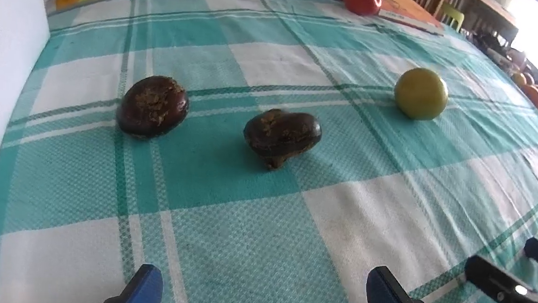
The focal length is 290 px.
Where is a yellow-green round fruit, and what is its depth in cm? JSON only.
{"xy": [420, 92], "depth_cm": 21.0}
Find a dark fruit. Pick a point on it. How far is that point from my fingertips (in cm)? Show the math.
Where the fingertips would meet: pixel (262, 265), depth: about 13.1 cm
Dark fruit: pixel (277, 134), depth: about 14.7 cm
Ahead = object depth - fingertip depth = 14.7 - 13.1 = 1.6 cm
Right of the fingertips: about 0.8 cm
Down from the fingertips: about -6.4 cm
Straight-line distance = sqrt(ahead^2 + right^2 + down^2) = sqrt(1.6^2 + 0.8^2 + (-6.4)^2) = 6.6 cm
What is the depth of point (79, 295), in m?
0.11
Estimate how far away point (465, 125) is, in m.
0.26
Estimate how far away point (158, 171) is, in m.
0.15
